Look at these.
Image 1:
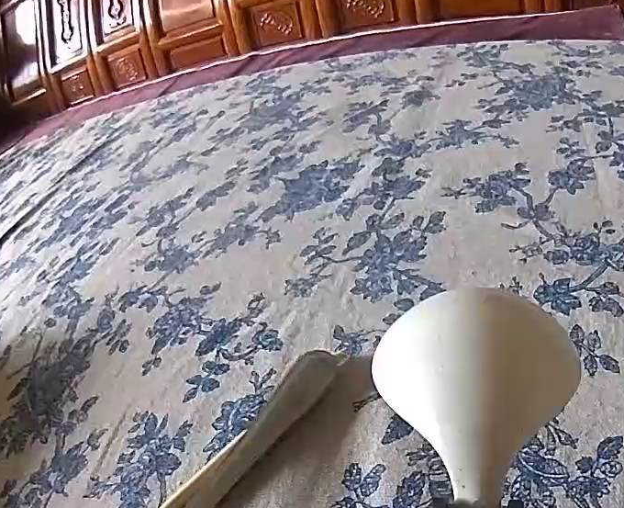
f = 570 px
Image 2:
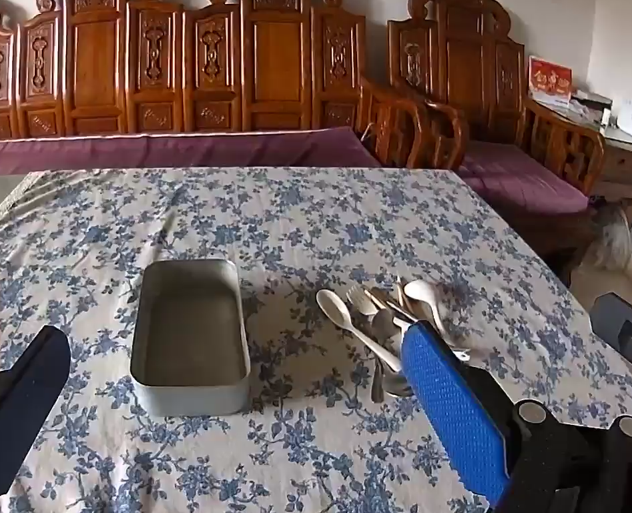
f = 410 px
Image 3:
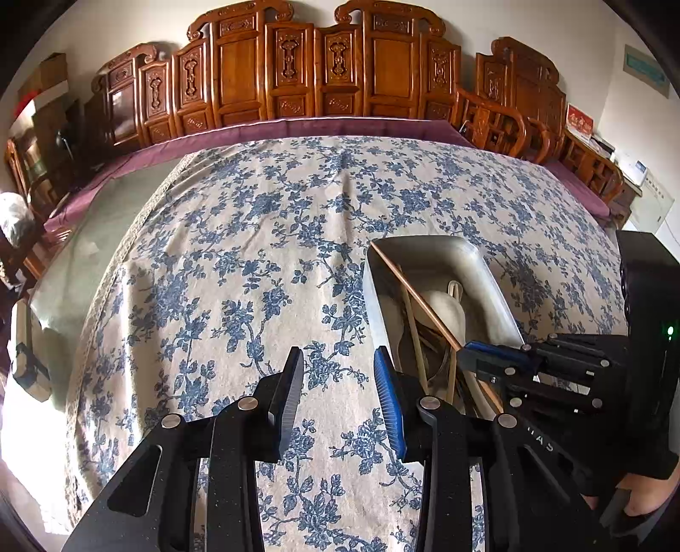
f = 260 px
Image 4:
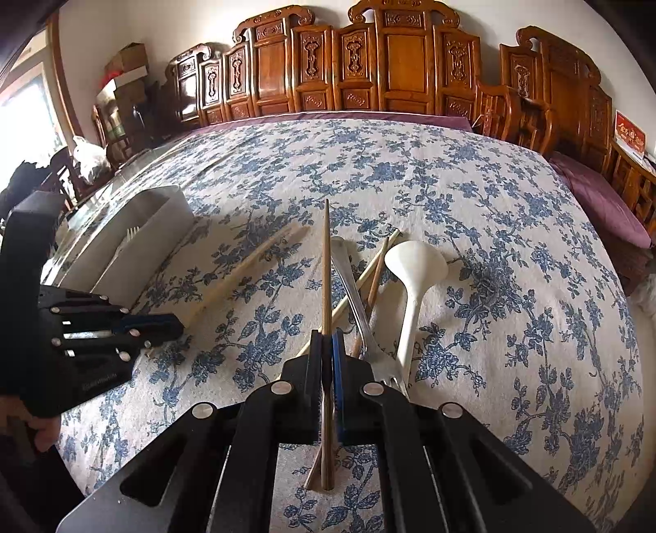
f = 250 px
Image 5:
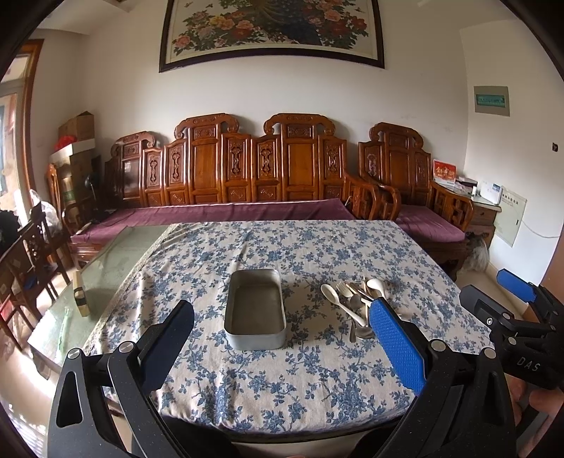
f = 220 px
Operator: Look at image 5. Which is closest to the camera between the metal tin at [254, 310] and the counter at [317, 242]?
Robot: the metal tin
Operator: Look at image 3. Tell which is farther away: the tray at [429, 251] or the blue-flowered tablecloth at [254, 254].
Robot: the blue-flowered tablecloth
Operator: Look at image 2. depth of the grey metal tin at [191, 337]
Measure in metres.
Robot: 0.484 m
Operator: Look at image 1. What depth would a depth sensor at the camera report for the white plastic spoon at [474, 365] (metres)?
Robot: 0.125 m
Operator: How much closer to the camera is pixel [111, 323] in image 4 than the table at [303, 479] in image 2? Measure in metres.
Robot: 0.220 m
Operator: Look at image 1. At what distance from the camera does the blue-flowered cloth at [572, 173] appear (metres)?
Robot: 0.288 m
